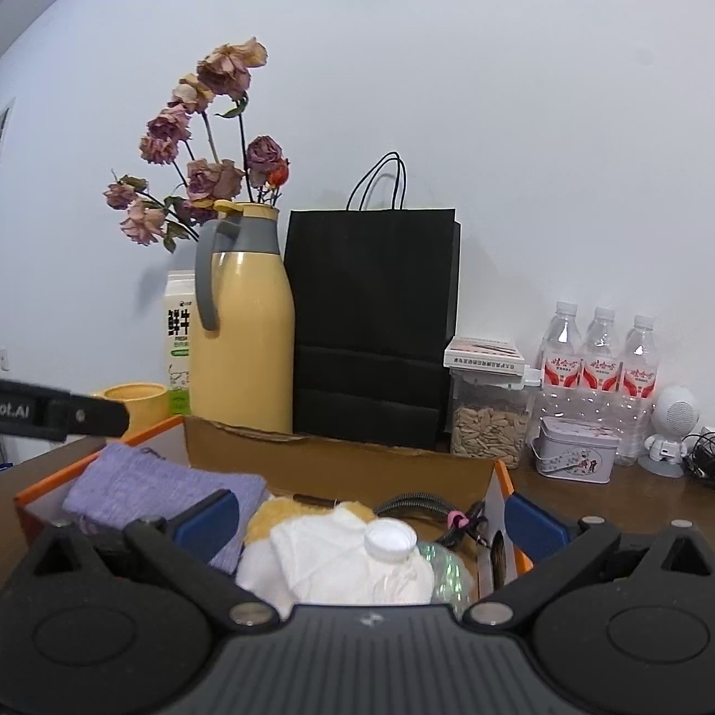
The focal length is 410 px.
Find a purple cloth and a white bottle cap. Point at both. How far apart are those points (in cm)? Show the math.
Purple cloth: pixel (126, 485), depth ≈ 26.2 cm
White bottle cap: pixel (389, 539), depth ≈ 21.9 cm
Difference in the image plane ≈ 19.5 cm
Depth difference = 26.2 - 21.9 = 4.3 cm
Total distance = sqrt(difference in the image plane^2 + depth difference^2) = sqrt(19.5^2 + 4.3^2) = 20.0 cm
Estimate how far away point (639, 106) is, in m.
0.43
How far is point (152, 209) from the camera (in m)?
0.50
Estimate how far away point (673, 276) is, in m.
0.49
